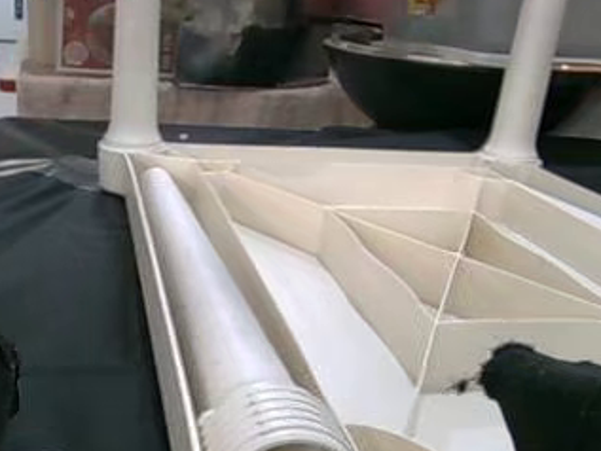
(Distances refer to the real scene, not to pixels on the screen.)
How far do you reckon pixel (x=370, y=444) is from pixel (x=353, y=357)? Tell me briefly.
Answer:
approx 12.6 cm
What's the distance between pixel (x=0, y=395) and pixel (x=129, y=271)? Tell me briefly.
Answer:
Somewhere around 37.0 cm.
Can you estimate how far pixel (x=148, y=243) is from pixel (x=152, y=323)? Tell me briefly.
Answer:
The distance is about 6.9 cm.
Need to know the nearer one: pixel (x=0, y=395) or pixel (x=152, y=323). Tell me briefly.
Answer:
Pixel (x=0, y=395) is closest.
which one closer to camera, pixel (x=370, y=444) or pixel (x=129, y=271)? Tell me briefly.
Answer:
That's pixel (x=370, y=444).
